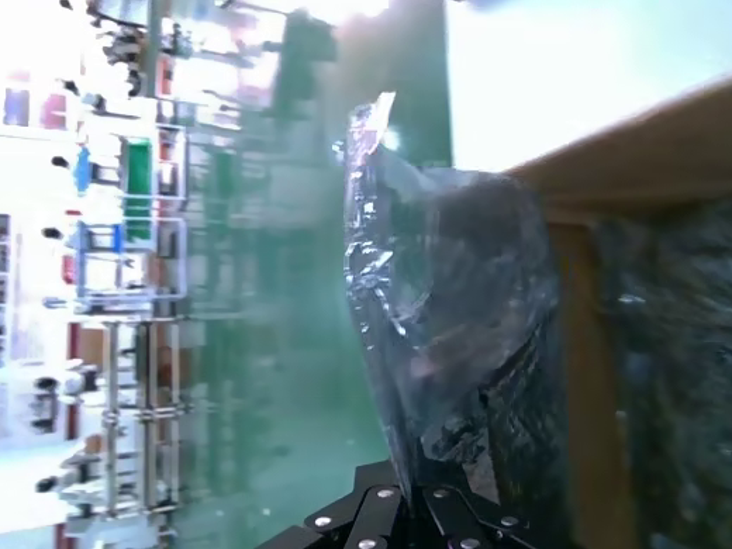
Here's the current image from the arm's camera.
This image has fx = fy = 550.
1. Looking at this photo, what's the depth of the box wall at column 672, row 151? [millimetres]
224 mm
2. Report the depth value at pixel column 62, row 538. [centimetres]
614.2 cm
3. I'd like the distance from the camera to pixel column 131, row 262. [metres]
6.236 m
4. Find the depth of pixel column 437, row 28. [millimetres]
635 mm
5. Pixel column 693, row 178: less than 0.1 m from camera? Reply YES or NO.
NO
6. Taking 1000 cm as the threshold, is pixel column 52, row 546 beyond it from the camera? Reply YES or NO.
NO
